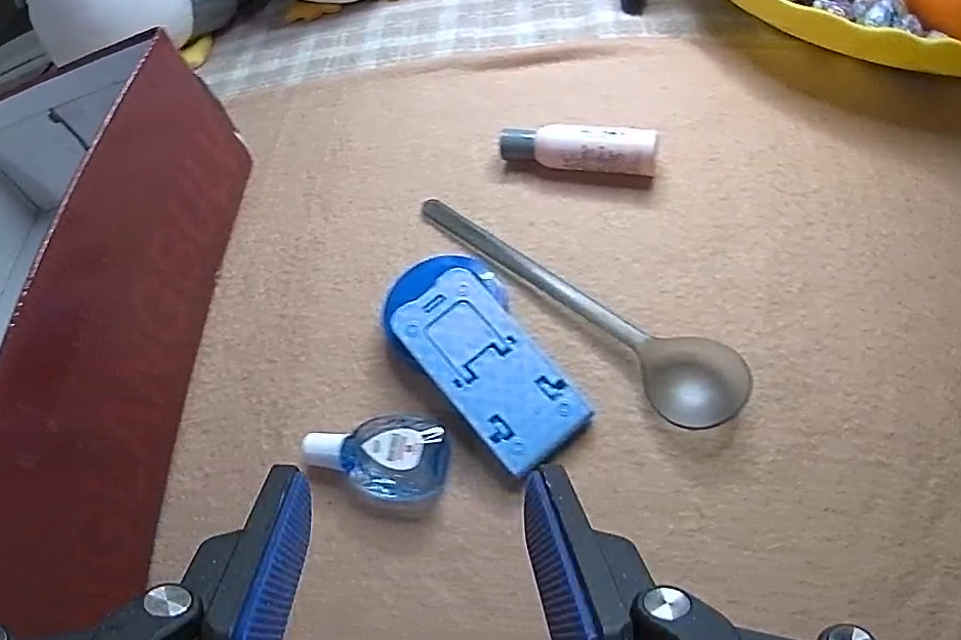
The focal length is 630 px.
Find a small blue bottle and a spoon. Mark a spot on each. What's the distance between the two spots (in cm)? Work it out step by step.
Small blue bottle: at (398, 460), depth: about 21.6 cm
Spoon: at (694, 382), depth: about 20.5 cm
Gap in the image plane: about 10.6 cm
Depth gap = 21.6 - 20.5 = 1.1 cm
Total distance = sqrt(gap in the image plane^2 + depth gap^2) = sqrt(10.6^2 + 1.1^2) = 10.7 cm
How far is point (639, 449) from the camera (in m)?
0.211
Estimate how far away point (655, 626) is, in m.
0.072
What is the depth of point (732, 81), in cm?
27.9
